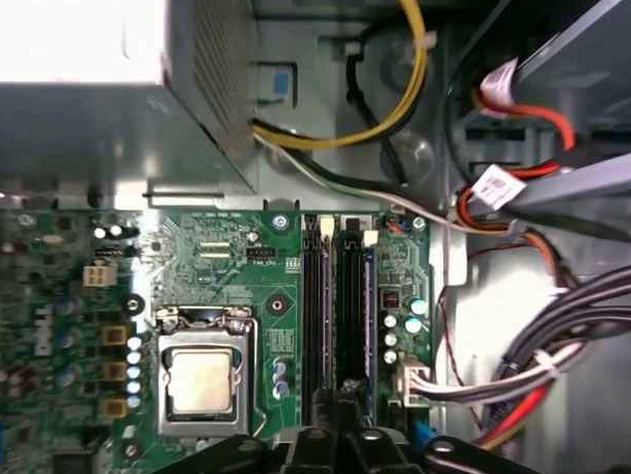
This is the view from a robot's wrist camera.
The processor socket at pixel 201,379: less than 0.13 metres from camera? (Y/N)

N

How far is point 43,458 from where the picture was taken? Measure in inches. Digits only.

8.2

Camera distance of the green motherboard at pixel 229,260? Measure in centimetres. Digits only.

21.6

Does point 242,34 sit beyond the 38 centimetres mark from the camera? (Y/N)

N

